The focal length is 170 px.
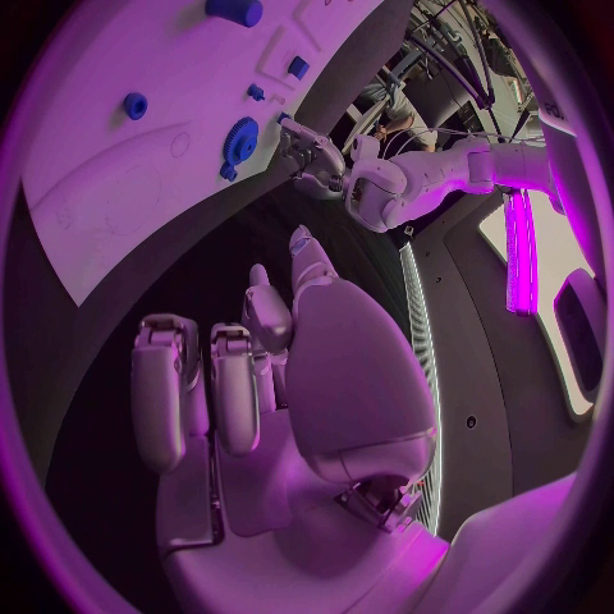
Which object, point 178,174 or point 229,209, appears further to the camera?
point 229,209

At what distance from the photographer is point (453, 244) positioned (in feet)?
5.579

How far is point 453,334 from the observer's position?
1267 mm

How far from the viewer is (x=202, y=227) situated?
0.980ft

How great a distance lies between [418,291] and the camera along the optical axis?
1.887 meters

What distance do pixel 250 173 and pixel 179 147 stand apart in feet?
0.679

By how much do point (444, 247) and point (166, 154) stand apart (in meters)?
2.741

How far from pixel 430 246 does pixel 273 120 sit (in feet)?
8.878

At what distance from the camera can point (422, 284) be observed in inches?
74.25

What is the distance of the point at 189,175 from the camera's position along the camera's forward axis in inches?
6.29

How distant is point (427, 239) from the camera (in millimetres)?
2161

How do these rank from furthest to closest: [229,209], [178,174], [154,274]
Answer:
[229,209], [154,274], [178,174]

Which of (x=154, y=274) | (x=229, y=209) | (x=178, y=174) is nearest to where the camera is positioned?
(x=178, y=174)

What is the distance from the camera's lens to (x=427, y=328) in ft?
5.086

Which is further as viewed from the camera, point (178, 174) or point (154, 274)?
point (154, 274)

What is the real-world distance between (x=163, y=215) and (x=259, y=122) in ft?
0.569

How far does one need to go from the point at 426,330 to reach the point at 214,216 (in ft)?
6.505

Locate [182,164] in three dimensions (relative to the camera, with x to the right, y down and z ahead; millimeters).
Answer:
(-130, -124, 136)

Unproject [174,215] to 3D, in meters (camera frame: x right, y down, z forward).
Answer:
(-0.170, -0.098, 0.180)

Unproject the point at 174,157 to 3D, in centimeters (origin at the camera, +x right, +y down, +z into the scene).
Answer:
(-12.8, -12.0, 12.0)

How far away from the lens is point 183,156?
0.426 ft

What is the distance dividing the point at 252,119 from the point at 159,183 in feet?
0.452
